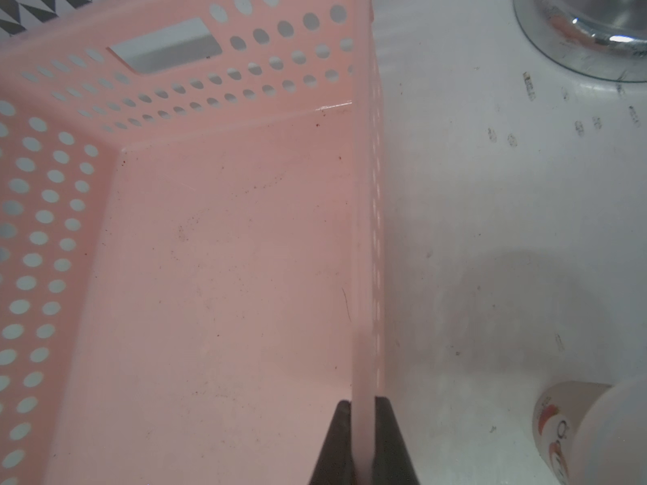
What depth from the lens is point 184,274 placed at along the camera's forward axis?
19.8 cm

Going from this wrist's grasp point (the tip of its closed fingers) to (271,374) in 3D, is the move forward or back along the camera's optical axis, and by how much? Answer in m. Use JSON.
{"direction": "forward", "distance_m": 0.070}

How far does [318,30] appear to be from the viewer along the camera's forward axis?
0.480 ft

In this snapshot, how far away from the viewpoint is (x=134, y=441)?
0.178 metres

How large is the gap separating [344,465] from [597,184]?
0.664 feet

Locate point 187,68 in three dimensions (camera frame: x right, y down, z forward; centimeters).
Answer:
(-8.1, -9.7, 17.3)

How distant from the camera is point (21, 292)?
0.635ft

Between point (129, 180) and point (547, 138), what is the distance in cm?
30.9

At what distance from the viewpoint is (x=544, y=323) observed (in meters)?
0.141

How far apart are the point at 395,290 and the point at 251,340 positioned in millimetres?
94

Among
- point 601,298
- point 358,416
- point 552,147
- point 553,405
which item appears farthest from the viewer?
point 552,147

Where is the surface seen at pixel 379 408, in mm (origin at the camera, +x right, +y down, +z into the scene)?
(17, 47, 79)

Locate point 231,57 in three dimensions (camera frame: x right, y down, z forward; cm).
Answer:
(-5.1, -9.8, 16.4)

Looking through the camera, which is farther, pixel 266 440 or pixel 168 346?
pixel 168 346

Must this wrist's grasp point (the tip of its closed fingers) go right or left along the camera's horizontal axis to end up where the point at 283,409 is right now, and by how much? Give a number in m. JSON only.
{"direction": "left", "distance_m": 0.035}

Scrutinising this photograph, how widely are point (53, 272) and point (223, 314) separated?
0.426 feet

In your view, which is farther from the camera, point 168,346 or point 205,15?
point 168,346

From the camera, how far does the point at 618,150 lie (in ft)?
0.507

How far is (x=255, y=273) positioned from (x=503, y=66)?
0.219 metres

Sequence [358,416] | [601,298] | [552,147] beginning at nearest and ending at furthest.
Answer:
[358,416] < [601,298] < [552,147]

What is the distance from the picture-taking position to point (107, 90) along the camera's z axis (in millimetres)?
190

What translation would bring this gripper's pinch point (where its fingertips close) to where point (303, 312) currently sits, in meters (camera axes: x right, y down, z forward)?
(-0.024, -0.015, 0.073)

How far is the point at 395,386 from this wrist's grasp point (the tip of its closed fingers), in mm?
72

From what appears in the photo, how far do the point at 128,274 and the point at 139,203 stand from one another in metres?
0.052

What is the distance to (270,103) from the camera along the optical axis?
7.49 inches

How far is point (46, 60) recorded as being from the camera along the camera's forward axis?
0.569ft

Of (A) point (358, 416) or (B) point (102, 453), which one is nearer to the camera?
(A) point (358, 416)
